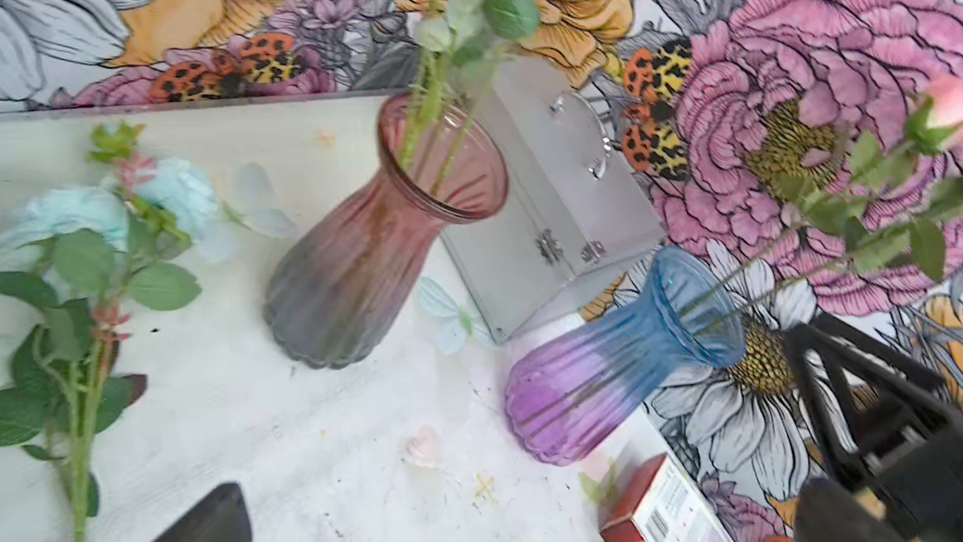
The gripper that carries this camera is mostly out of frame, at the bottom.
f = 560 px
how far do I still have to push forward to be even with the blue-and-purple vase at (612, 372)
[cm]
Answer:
30.4 cm
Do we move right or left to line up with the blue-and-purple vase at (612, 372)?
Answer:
right
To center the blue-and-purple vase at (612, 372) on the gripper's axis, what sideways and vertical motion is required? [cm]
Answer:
7.1 cm to the right; 25.3 cm down
